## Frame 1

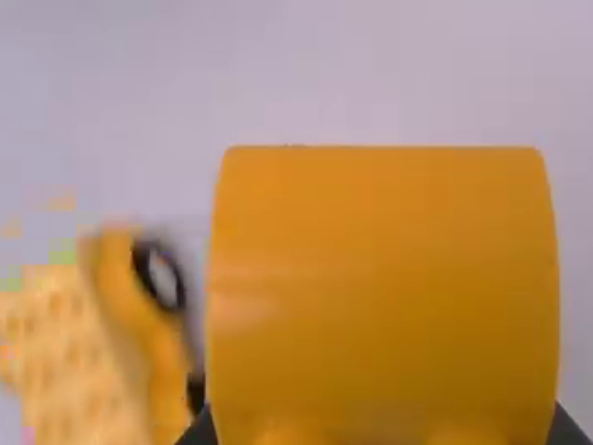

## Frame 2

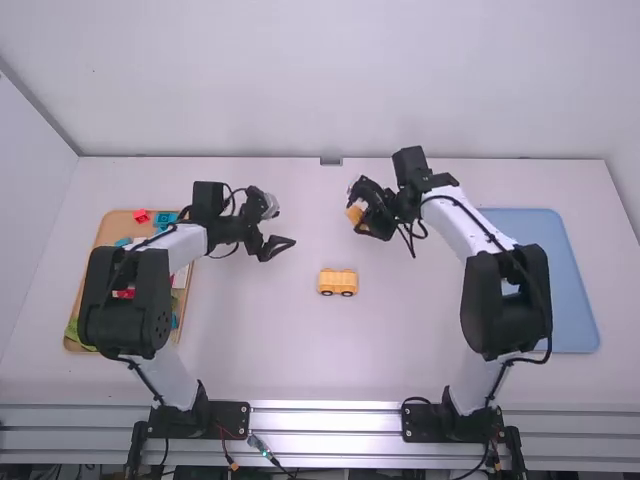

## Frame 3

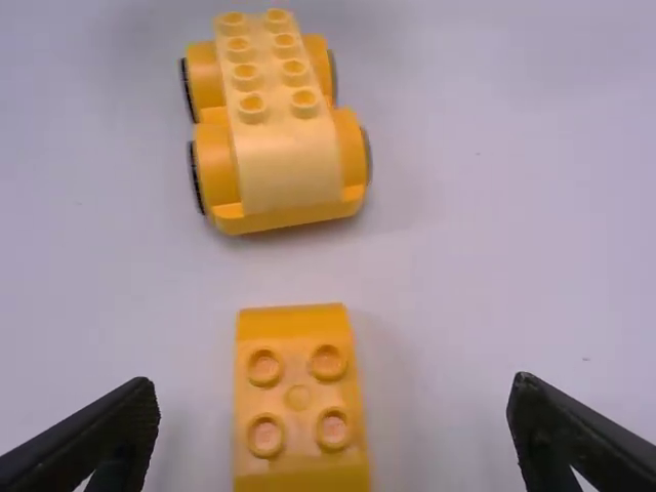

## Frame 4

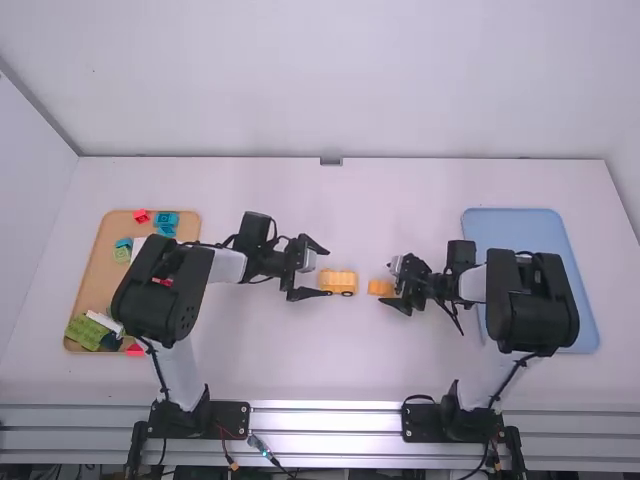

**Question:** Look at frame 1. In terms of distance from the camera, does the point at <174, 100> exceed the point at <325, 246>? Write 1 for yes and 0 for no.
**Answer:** 1

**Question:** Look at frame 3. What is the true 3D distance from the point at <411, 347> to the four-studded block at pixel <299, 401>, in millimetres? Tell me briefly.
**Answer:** approx 49 millimetres

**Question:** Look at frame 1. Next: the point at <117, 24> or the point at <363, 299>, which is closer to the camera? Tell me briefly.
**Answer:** The point at <363, 299>, it seems.

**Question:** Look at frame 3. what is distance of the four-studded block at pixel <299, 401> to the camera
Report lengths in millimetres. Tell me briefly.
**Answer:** 96 millimetres, roughly.

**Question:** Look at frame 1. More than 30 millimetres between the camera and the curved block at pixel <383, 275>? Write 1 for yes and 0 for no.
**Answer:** 1

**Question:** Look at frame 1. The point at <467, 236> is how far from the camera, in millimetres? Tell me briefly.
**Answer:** The camera is 69 millimetres from the point at <467, 236>.

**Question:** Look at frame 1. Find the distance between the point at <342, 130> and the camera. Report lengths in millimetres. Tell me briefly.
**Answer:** 234 millimetres or so.

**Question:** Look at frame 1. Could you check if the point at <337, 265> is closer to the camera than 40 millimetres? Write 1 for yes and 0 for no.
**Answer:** 0

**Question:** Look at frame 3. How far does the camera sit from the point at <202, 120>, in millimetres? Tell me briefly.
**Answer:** The camera is 154 millimetres from the point at <202, 120>.

